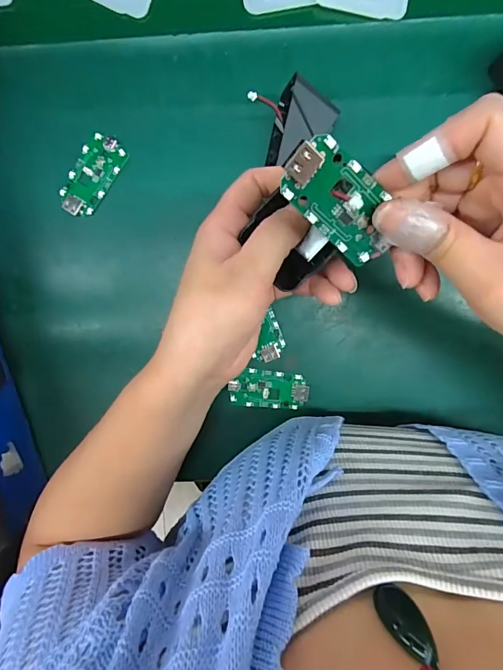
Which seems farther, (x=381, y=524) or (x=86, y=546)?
(x=86, y=546)

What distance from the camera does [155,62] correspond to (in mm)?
288

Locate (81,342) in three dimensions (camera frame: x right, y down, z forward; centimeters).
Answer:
(-13.8, 0.6, 31.1)

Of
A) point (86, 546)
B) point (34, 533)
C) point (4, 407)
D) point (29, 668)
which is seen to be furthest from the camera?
point (4, 407)

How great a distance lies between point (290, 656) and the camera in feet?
0.474

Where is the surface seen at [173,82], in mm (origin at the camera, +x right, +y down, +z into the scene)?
(-59, -192, 291)

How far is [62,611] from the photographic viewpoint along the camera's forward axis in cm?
19.4

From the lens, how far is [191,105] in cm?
29.5

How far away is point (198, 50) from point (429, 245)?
24.1 centimetres

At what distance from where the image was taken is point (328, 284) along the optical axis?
0.706 ft

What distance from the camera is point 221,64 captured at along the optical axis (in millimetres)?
287

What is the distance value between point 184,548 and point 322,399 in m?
0.148

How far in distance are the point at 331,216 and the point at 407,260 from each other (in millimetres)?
44

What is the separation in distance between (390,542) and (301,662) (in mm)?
66

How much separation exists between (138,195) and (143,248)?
0.134ft

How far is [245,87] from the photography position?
290 mm

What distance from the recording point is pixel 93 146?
11.58 inches

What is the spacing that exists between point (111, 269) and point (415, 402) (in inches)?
10.58

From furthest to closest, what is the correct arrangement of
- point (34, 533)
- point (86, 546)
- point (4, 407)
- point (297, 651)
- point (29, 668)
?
point (4, 407), point (34, 533), point (86, 546), point (29, 668), point (297, 651)

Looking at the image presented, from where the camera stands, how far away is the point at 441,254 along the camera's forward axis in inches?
6.40

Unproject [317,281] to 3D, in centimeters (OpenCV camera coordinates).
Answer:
(3.8, -3.1, 22.1)

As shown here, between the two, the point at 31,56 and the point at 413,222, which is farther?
the point at 31,56

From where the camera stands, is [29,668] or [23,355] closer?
[29,668]
